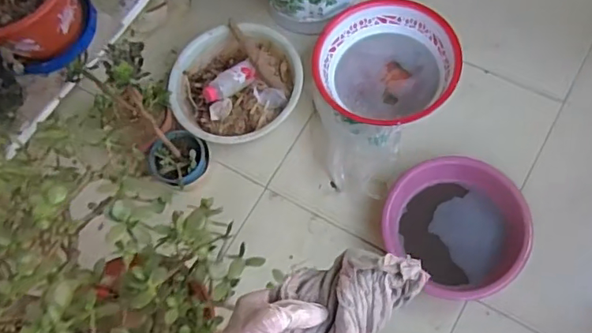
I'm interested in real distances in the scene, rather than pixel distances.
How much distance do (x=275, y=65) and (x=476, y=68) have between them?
567 millimetres

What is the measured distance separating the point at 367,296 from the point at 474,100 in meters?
1.195

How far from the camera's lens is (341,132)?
1373 millimetres

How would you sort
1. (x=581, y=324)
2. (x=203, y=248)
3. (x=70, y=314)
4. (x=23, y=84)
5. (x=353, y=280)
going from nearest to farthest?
(x=353, y=280)
(x=70, y=314)
(x=203, y=248)
(x=581, y=324)
(x=23, y=84)

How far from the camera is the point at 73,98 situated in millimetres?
1625

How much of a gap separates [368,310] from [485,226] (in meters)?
0.948

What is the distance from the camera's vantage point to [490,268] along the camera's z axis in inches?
49.84

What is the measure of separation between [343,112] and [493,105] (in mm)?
433

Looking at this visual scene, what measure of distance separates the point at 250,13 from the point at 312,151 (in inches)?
24.18

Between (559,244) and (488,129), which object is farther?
(488,129)

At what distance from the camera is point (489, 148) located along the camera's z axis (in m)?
1.481

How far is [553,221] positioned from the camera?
1.337 meters

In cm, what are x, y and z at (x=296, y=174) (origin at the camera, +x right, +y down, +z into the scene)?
(0.3, 2.3, 145.3)

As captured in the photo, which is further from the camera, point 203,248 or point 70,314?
point 203,248

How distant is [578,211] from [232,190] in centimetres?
90.2

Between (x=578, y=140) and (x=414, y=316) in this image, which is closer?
(x=414, y=316)

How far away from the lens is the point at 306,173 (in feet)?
4.748

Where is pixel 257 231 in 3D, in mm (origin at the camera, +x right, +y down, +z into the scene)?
(-100, 174, 1425)

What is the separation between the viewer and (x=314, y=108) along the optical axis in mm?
1465

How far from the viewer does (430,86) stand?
144.7cm

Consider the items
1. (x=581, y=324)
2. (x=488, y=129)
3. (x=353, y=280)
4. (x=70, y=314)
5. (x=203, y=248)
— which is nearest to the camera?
(x=353, y=280)

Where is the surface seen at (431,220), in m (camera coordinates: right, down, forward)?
(0.344, 0.137, 1.337)

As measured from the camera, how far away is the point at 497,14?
4.964ft
